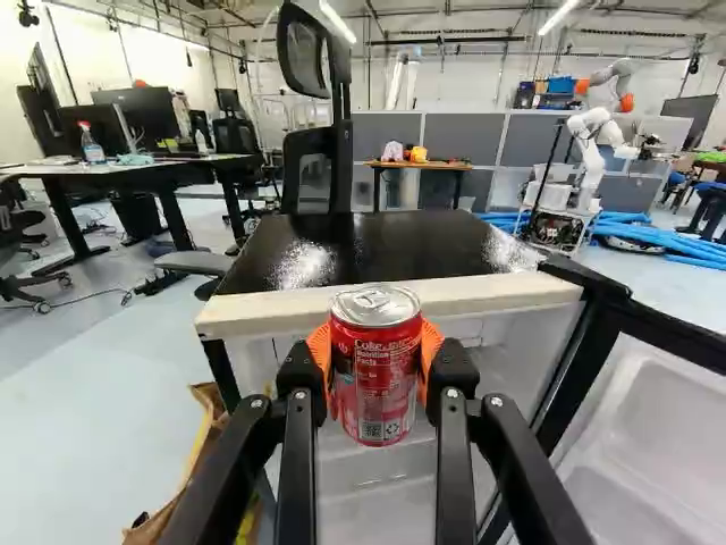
Pick the farther one: the red drink can at (374, 380) or pixel (492, 315). Reply in plain English. Looking at the red drink can at (374, 380) and pixel (492, 315), the one further back is pixel (492, 315).
Pick the farther one: pixel (600, 252) or pixel (387, 49). Reply in plain English. Looking at pixel (600, 252) and pixel (387, 49), the one further back is pixel (387, 49).
Pick the farther one: pixel (391, 383) or pixel (225, 218). Reply in plain English. Looking at pixel (391, 383) and pixel (225, 218), the one further back is pixel (225, 218).
